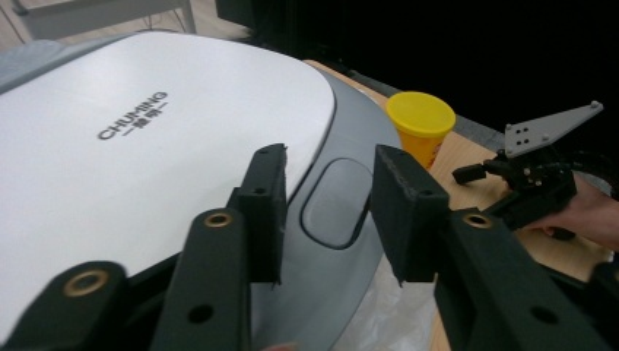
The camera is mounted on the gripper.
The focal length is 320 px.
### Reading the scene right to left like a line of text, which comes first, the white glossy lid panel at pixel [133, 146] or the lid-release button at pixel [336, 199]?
the lid-release button

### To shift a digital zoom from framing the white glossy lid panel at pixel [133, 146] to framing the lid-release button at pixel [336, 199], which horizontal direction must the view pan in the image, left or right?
right

